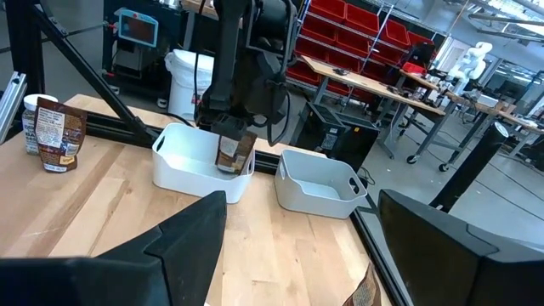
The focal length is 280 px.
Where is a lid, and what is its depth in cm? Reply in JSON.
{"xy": [31, 99], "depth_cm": 46.3}
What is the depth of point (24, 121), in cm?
47.0
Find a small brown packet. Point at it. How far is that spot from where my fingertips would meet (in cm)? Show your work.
Where the fingertips would meet: pixel (300, 201), depth ≈ 10.9 cm
Small brown packet: pixel (59, 120), depth ≈ 45.8 cm
Ahead = object depth - fingertip depth = 45.8 - 10.9 = 34.9 cm
Right of the fingertips ≈ -37.0 cm
Down from the fingertips ≈ -7.7 cm
Total distance = √(ahead² + right² + down²) = √(34.9² + (-37.0)² + (-7.7)²) = 51.4 cm
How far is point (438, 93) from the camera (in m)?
3.508
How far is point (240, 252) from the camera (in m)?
0.470
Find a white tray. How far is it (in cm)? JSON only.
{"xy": [188, 173], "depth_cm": 49.7}
